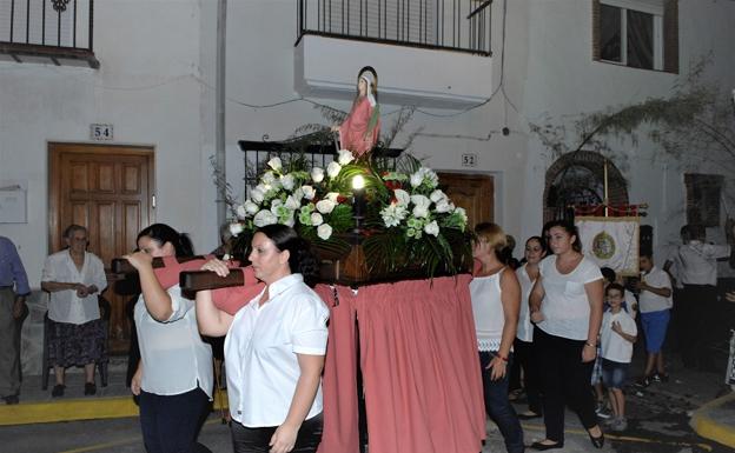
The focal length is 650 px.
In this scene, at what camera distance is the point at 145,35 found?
827cm

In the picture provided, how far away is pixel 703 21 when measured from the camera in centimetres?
1199

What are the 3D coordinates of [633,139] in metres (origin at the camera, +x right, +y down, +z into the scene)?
(4.61, -1.51, 11.21)

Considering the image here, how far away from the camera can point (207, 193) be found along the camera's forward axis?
8.46 meters

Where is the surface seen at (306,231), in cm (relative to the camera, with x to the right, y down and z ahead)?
(-33, 3, 348)

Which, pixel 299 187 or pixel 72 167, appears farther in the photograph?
pixel 72 167

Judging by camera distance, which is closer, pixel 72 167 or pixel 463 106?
pixel 72 167

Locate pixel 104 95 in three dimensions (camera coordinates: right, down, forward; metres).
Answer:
(-3.28, -1.63, 8.05)

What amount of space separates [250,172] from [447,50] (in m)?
3.28

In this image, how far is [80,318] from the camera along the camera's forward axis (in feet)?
22.4

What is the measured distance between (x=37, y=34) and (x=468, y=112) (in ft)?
19.8

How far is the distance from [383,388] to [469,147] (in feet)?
23.4

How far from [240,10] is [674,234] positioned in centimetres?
826

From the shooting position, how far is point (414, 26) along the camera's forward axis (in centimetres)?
998

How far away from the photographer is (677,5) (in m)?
11.8

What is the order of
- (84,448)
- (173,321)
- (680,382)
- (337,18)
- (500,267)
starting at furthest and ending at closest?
(337,18)
(680,382)
(84,448)
(500,267)
(173,321)

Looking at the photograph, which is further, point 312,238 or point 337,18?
point 337,18

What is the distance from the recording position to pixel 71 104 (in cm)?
791

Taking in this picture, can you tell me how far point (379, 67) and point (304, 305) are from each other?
6.57 m

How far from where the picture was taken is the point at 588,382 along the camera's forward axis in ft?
16.0

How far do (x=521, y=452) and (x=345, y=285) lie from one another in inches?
80.3

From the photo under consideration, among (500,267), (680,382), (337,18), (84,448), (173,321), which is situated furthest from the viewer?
(337,18)

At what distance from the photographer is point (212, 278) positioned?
7.91 ft
